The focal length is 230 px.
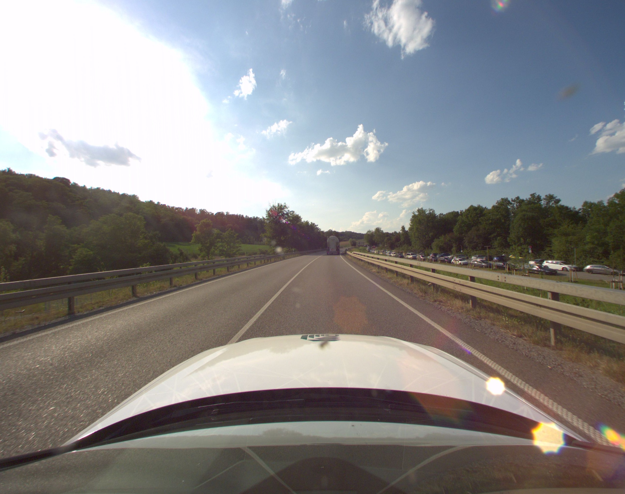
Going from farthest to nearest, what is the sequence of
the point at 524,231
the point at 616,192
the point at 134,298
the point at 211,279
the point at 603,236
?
the point at 524,231 → the point at 616,192 → the point at 603,236 → the point at 211,279 → the point at 134,298

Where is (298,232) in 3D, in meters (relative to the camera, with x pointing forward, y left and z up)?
(58.24, 4.60, 3.20)

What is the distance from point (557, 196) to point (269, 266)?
101 metres

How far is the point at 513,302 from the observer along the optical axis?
13.4ft

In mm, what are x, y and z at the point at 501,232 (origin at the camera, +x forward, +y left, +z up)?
(72830, -57441, 4096)

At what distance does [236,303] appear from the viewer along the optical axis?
6337 millimetres

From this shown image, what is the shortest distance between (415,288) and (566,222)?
78.7 metres

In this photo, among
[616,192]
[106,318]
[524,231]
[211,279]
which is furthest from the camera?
[524,231]

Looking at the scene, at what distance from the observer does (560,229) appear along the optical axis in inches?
2301

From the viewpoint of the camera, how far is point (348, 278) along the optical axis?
1099 cm

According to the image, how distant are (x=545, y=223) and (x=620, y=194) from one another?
25.7 m

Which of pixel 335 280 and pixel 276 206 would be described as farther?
pixel 276 206

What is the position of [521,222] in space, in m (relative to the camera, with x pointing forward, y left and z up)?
(64.96, -56.81, 6.29)

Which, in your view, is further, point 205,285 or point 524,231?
point 524,231

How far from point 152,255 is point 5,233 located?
45771mm

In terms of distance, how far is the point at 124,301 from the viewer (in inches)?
266

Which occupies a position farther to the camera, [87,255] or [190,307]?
[87,255]

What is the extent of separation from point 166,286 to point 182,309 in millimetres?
5115

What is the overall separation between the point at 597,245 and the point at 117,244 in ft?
385

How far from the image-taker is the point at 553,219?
6406cm

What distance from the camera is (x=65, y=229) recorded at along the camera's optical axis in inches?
3141

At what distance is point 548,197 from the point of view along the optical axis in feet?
250

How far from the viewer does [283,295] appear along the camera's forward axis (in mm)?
7256
